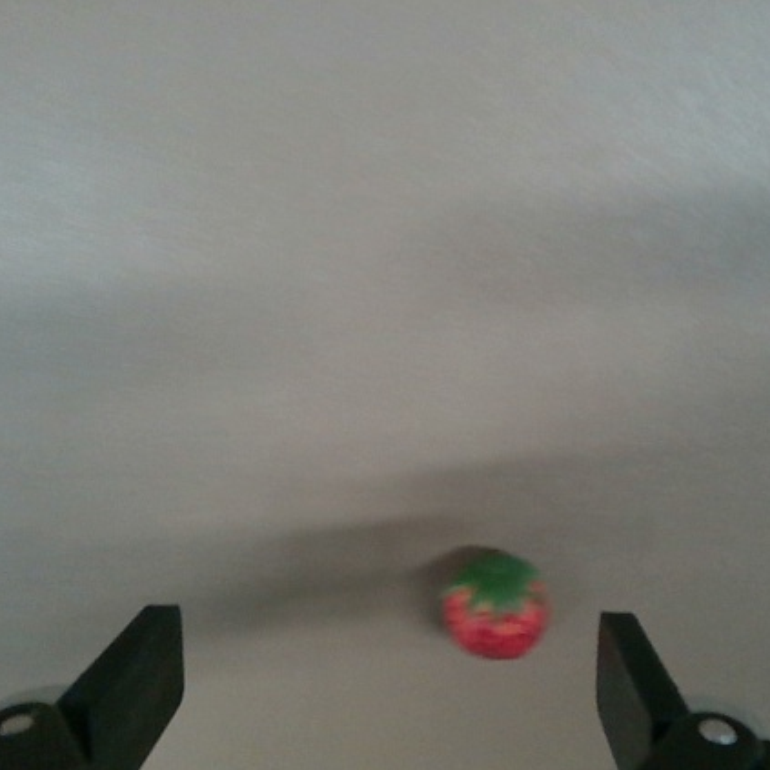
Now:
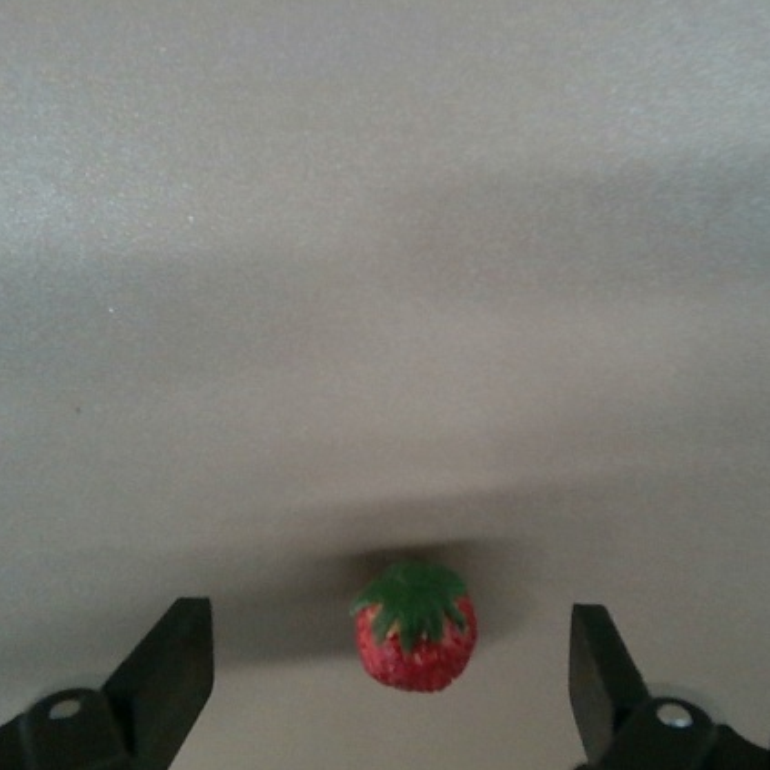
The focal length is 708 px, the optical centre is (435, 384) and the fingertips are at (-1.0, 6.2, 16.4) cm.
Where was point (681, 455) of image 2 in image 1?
[693, 443]
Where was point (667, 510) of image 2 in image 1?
[679, 494]
